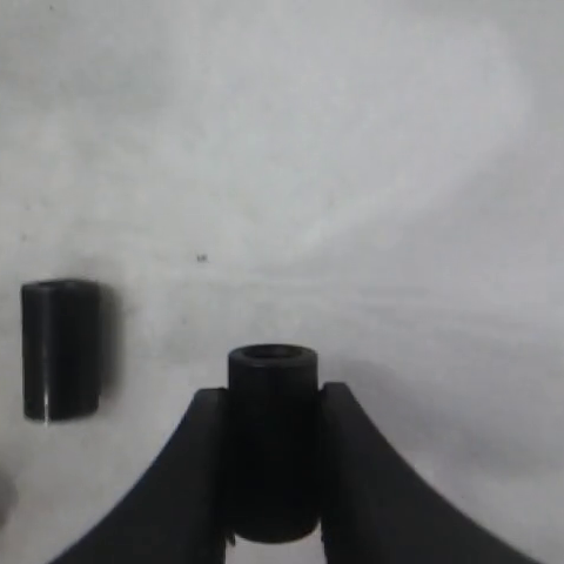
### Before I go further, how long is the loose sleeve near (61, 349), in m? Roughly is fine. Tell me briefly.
Roughly 0.04 metres.

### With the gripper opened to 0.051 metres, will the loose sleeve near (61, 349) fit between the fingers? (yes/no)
yes

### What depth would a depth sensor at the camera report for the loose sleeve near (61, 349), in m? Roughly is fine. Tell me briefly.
Close to 0.17 metres.

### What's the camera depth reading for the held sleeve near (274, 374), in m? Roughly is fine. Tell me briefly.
Somewhere near 0.10 metres.

